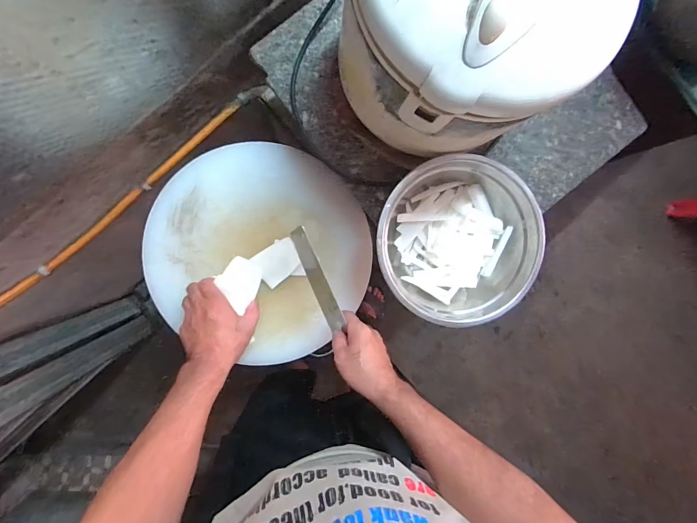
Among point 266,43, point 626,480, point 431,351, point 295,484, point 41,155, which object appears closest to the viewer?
point 295,484

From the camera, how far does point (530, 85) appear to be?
1.051 feet

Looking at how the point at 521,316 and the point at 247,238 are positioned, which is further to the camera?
the point at 521,316

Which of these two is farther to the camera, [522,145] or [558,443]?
[558,443]

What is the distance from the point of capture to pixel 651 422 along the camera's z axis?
142.6 cm

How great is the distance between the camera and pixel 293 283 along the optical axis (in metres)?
0.600

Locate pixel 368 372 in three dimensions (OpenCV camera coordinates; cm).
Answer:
(2.5, 14.1, 45.0)

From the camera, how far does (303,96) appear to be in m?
0.523

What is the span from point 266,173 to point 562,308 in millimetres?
1307

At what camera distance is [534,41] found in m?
0.302

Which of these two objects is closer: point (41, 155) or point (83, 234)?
point (41, 155)

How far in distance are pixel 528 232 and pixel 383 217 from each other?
217mm

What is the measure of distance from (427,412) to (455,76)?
0.351 meters

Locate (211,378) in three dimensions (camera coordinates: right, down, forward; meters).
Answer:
(-0.168, 0.143, 0.433)

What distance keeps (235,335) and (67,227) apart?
37.0 centimetres

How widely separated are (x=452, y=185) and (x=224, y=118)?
43.9cm

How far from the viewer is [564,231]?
4.901ft

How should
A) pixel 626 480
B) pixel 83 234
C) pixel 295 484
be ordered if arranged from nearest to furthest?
1. pixel 295 484
2. pixel 83 234
3. pixel 626 480

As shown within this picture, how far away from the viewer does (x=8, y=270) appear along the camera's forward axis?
568 mm

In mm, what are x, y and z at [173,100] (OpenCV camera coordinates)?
(-263, -242, 533)

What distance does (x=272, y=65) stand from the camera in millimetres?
519

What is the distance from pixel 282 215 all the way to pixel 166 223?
0.183 metres

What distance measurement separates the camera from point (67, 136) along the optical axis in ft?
1.420
